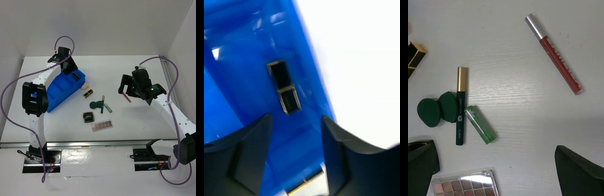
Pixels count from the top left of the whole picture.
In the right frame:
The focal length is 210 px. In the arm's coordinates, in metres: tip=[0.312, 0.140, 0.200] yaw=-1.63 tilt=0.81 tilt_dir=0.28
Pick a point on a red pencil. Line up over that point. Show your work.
Red pencil: pixel (554, 53)
Where the gripper would land: (539, 122)
Error right in the image: about 0.022 m
Error up in the image: about 0.097 m
Image right, in the arm's axes = (cos(yaw), sin(yaw)) = (cos(-1.63), sin(-1.63)) = (-0.059, -0.998)
Image up, in the arm's axes = (-sin(yaw), cos(yaw)) = (0.998, -0.059)
Move = error right * image right + error up * image up = 0.022 * (-0.059, -0.998) + 0.097 * (0.998, -0.059) = (0.096, -0.028) m
Goal = tip + move = (0.312, 0.140) + (0.096, -0.028) = (0.408, 0.112) m
Length of the move = sqrt(0.096^2 + (-0.028)^2) = 0.100 m
Lined up before moving (within 0.02 m)? 0.100 >= 0.02, so no
